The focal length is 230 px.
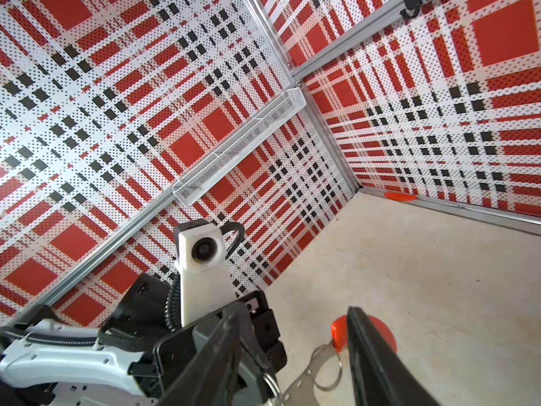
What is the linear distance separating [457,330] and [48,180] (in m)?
0.94

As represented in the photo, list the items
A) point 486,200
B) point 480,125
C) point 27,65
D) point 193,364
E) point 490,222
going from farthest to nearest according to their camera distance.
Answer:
point 27,65 → point 486,200 → point 490,222 → point 480,125 → point 193,364

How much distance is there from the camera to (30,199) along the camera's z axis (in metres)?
0.61

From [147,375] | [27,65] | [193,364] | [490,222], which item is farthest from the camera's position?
[27,65]

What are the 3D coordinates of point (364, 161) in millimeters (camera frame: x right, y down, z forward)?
(338, -138, 778)

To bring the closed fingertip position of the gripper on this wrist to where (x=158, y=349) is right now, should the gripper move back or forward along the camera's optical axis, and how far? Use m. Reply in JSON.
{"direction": "forward", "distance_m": 0.087}

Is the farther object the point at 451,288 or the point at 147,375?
the point at 451,288

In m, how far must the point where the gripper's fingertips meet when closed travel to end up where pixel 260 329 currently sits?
0.14

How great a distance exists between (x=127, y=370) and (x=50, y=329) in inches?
5.99

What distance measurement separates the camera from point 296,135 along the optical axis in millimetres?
800

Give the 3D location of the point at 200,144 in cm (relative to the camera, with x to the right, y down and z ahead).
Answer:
(-20.5, -16.5, 70.4)

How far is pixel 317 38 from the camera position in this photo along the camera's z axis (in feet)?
1.88

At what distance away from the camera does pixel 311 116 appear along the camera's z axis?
2.580 feet

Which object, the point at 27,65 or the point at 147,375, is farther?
the point at 27,65

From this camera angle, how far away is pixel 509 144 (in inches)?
15.17

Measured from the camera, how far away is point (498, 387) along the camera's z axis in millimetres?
297

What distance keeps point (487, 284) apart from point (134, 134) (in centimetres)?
86.8

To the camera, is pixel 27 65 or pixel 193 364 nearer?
pixel 193 364

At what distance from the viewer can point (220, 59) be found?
0.68 meters

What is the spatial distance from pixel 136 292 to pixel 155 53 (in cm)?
61.4

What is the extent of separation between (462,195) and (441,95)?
0.907ft

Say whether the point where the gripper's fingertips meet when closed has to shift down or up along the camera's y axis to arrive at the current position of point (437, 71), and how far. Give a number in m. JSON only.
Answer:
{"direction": "up", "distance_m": 0.284}

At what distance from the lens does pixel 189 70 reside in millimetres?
661

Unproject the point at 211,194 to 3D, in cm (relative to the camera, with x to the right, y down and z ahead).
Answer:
(-18.0, -2.6, 74.1)

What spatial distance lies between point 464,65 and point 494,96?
0.07m

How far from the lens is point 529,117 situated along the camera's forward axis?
33.5 cm

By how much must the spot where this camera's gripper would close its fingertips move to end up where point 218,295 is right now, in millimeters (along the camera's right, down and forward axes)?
(-56, 32, 127)
